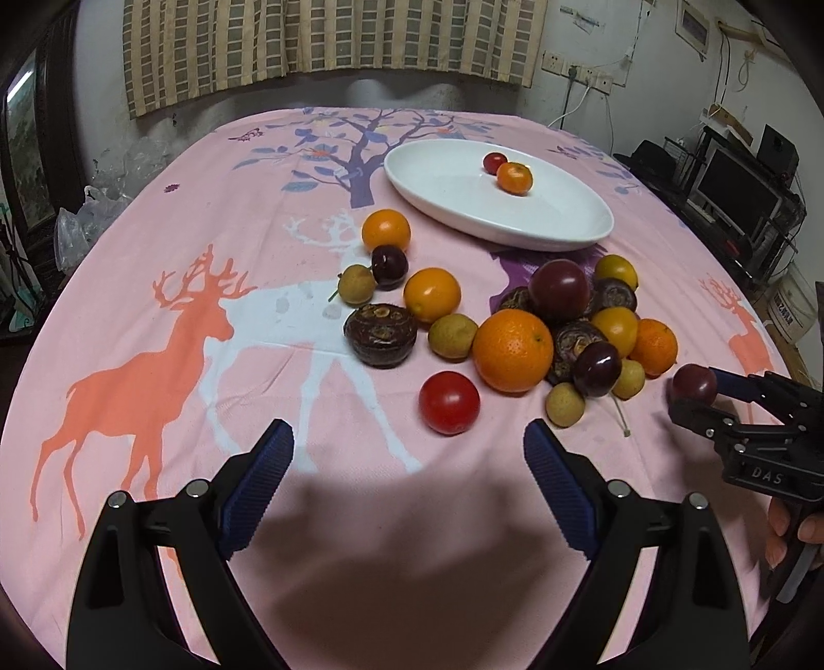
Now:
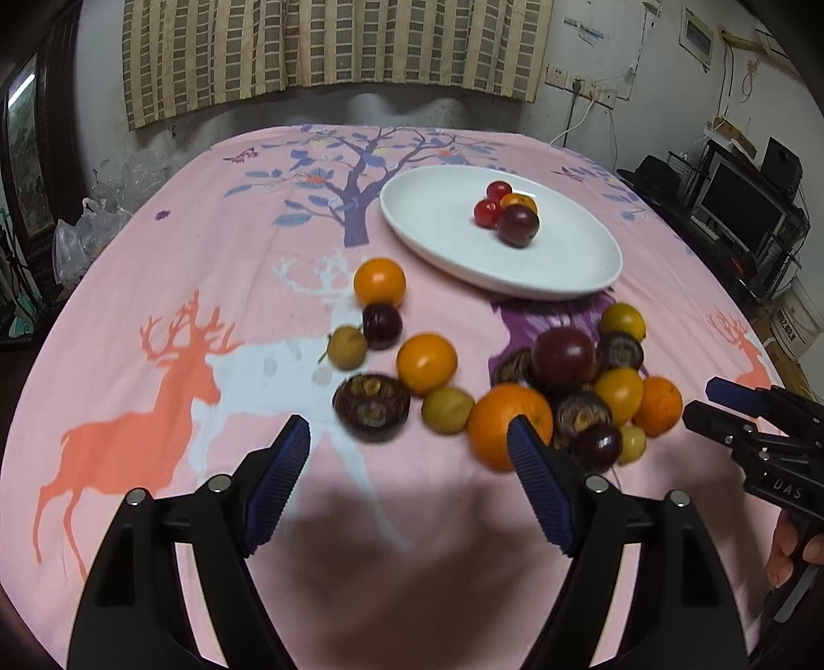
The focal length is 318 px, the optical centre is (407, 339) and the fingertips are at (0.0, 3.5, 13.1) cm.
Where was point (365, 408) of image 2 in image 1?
[375, 330]
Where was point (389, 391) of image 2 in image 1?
[397, 316]
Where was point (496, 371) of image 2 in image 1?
[496, 307]
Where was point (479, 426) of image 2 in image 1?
[483, 344]
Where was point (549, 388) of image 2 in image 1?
[548, 317]
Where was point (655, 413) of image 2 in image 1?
[651, 349]
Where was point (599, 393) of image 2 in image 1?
[595, 325]
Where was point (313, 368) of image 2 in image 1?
[324, 306]
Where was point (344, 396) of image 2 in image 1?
[355, 320]
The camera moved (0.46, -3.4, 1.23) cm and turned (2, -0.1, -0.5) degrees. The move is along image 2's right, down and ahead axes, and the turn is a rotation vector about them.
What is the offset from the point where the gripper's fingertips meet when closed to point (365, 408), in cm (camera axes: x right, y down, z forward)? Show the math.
In image 1: (375, 330)
Lens distortion: small
Corrected for the turn = (375, 330) rotated by (-2, 0.1, 0.5) degrees = (376, 341)
Parallax in y = 341 - 408 = -67 px
Pixels from centre = 341 - 339 = 2 px
Depth = (focal length * move down - pixels from centre * move ahead) / parallax = (318 * (-3.4) - 2 * 1.23) / (-67) = (-1081.2 - 2.46) / (-67) = -1083.66 / (-67) = 16.2 cm
Right of the camera = (x - centre x) * depth / focal length = (365 - 407) * 16.2 / 318 = -2.1 cm
Down from the camera = (y - centre y) * depth / focal length = (408 - 339) * 16.2 / 318 = 3.5 cm
From the fingertips = (right, down, depth) - fingertips = (-2.1, 3.5, 16.2) - (0.0, 3.5, 13.1) = (-2.1, 0.0, 3.1) cm
Between the fingers? no
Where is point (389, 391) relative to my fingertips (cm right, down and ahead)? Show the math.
In image 1: (397, 316)
Lens distortion: small
Corrected for the turn = (397, 316) rotated by (-2, 0.1, 0.5) degrees = (398, 327)
Parallax in y = 327 - 391 = -64 px
Pixels from centre = 327 - 339 = -12 px
Depth = (focal length * move down - pixels from centre * move ahead) / parallax = (318 * (-3.4) - (-12) * 1.23) / (-64) = (-1081.2 - (-14.76)) / (-64) = -1066.44 / (-64) = 16.7 cm
Right of the camera = (x - centre x) * depth / focal length = (389 - 407) * 16.7 / 318 = -0.9 cm
Down from the camera = (y - centre y) * depth / focal length = (391 - 339) * 16.7 / 318 = 2.7 cm
From the fingertips = (right, down, depth) - fingertips = (-0.9, 2.7, 16.7) - (0.0, 3.5, 13.1) = (-0.9, -0.8, 3.6) cm
Between the fingers? no
